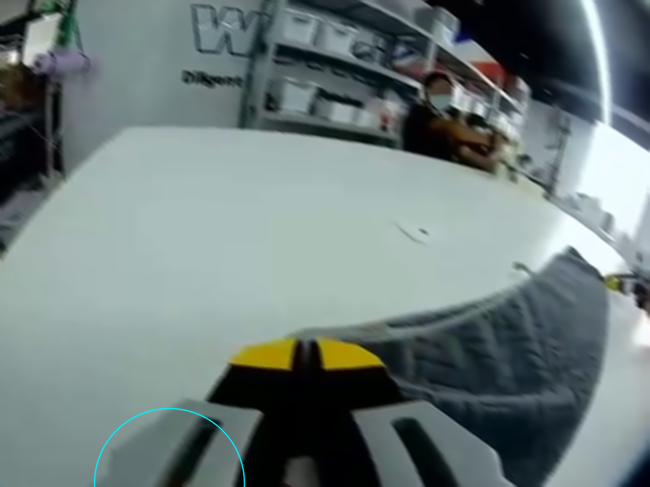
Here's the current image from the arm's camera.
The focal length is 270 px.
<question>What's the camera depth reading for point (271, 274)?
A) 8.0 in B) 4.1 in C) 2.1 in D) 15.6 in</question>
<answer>A) 8.0 in</answer>
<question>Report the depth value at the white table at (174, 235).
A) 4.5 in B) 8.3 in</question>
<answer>B) 8.3 in</answer>
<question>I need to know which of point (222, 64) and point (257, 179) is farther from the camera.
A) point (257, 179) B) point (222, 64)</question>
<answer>B) point (222, 64)</answer>
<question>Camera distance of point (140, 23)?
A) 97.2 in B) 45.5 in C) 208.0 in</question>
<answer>B) 45.5 in</answer>
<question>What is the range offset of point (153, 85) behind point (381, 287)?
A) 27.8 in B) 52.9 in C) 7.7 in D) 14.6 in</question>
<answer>B) 52.9 in</answer>
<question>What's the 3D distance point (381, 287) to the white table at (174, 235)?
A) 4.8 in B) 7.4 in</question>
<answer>B) 7.4 in</answer>
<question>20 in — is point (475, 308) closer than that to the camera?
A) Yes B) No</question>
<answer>A) Yes</answer>
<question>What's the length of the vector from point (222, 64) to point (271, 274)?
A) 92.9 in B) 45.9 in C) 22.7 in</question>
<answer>A) 92.9 in</answer>
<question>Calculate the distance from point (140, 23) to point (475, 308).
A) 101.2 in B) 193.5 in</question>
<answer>A) 101.2 in</answer>
